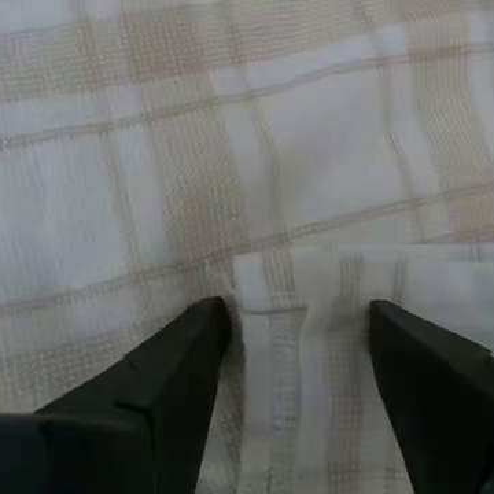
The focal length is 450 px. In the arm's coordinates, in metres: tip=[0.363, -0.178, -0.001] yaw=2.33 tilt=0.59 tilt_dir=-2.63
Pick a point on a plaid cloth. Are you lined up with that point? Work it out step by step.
Plaid cloth: pixel (73, 146)
Where the gripper would land: (294, 329)
Gap right in the image ≈ -0.057 m
Gap up in the image ≈ 0.046 m
Image right, in the arm's axes = (cos(yaw), sin(yaw)) = (cos(2.33), sin(2.33)) = (-0.688, 0.725)
Image up, in the arm's axes = (-sin(yaw), cos(yaw)) = (-0.725, -0.688)
Move = gap right × image right + gap up × image up = -0.057 × (-0.688, 0.725) + 0.046 × (-0.725, -0.688) = (0.006, -0.073) m
Goal = tip + move = (0.363, -0.178) + (0.006, -0.073) = (0.369, -0.251) m
Length of the move = √(0.006² + (-0.073)²) = 0.073 m
Lined up (within 0.02 m)? 0.073 ≥ 0.02, so no
